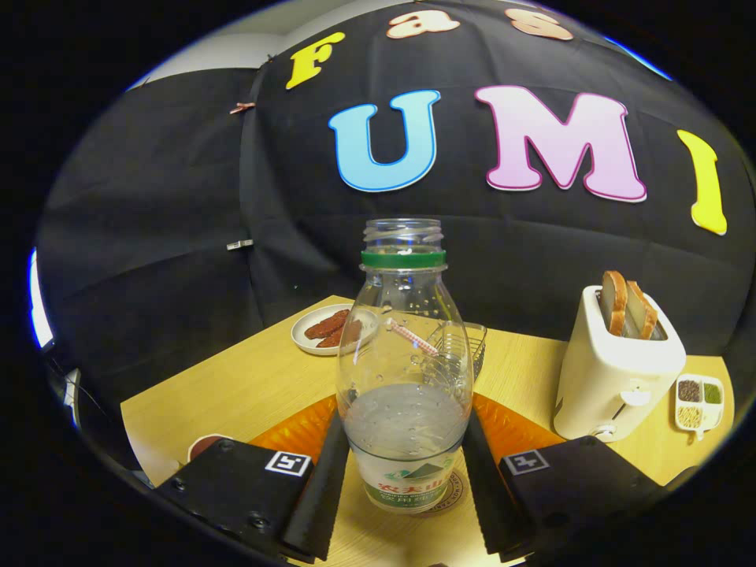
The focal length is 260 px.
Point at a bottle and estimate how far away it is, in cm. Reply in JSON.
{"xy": [405, 368], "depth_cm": 9.2}
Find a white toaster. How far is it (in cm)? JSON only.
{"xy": [618, 368], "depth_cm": 16.8}
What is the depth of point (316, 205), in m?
0.724
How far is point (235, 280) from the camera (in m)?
0.887
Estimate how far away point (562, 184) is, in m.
0.401
